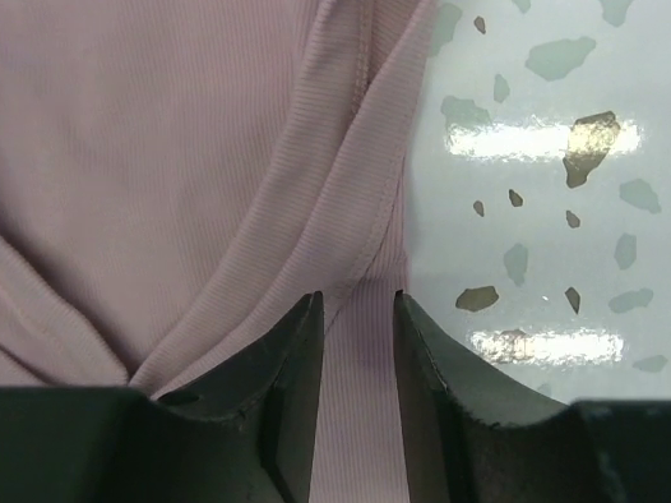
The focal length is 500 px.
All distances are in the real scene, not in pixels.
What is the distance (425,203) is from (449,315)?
1.53 inches

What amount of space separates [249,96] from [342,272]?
6.5 centimetres

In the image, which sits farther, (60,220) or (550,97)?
(60,220)

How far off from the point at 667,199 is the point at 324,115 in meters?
0.11

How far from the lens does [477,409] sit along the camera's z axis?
0.07 m

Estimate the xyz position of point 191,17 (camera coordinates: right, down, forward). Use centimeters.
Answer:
(-4.6, -7.5, 16.1)

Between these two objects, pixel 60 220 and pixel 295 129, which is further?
pixel 60 220

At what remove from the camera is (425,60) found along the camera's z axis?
0.502ft

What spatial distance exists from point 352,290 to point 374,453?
6.0 centimetres

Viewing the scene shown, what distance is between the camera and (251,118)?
0.542 feet

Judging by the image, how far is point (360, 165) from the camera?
160 millimetres

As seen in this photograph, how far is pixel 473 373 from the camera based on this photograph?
86 millimetres

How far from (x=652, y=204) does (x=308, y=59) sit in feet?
0.39

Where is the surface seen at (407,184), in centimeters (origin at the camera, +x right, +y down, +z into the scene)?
(2.4, -2.2, 16.2)

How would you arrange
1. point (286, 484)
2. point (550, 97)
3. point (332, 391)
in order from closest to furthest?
point (286, 484) → point (550, 97) → point (332, 391)

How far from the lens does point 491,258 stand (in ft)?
0.54

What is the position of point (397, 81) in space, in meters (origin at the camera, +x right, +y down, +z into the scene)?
(0.019, -0.053, 0.154)

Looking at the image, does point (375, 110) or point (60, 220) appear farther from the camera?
point (60, 220)

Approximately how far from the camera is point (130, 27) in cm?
16.4

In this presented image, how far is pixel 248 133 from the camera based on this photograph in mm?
166

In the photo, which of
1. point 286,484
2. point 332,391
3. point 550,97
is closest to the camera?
point 286,484

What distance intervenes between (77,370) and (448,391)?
0.16m

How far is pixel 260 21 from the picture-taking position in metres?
0.16
